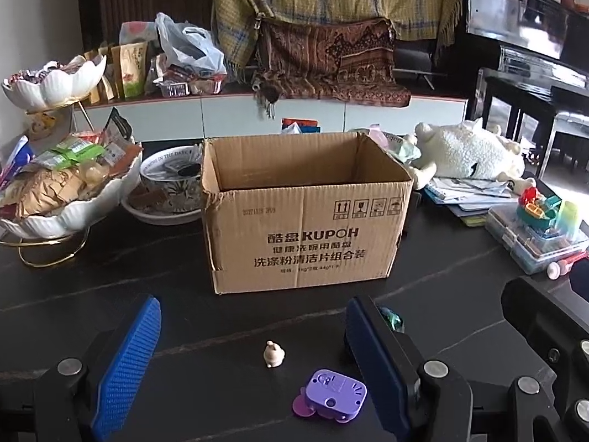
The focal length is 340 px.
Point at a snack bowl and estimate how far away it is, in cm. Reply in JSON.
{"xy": [58, 89], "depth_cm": 44.7}
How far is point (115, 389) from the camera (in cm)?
7.6
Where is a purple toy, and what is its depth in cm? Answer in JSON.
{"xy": [335, 396], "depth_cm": 27.2}
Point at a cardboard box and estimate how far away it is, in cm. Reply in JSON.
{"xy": [304, 209], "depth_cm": 35.5}
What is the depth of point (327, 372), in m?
0.295
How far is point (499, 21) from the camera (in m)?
1.263
